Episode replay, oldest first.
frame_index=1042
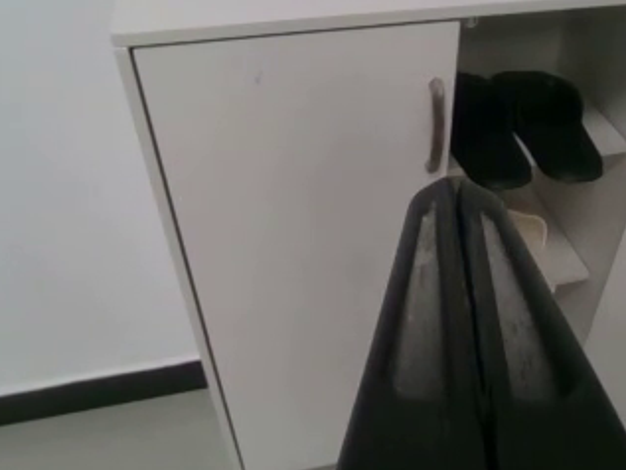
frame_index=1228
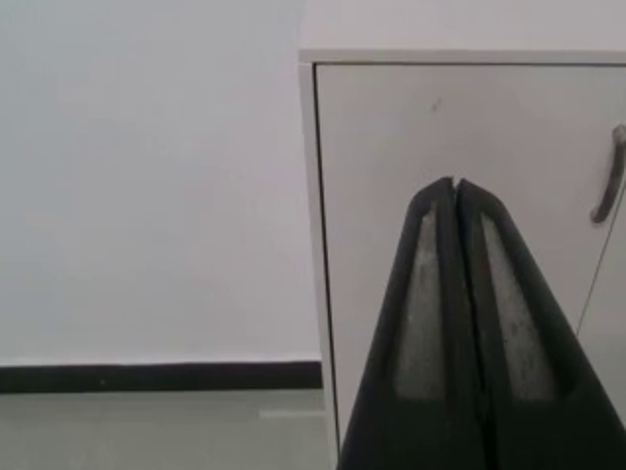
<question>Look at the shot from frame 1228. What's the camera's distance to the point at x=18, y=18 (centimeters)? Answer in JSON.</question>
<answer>{"value_cm": 79.1}</answer>
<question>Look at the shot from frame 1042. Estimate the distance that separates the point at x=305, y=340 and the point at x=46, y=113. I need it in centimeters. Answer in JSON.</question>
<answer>{"value_cm": 42.9}</answer>
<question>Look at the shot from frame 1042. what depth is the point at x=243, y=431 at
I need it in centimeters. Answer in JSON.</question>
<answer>{"value_cm": 84.6}</answer>
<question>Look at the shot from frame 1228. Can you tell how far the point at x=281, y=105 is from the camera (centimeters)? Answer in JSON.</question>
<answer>{"value_cm": 83.5}</answer>
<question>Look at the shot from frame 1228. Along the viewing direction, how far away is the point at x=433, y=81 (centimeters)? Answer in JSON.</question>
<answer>{"value_cm": 47.3}</answer>
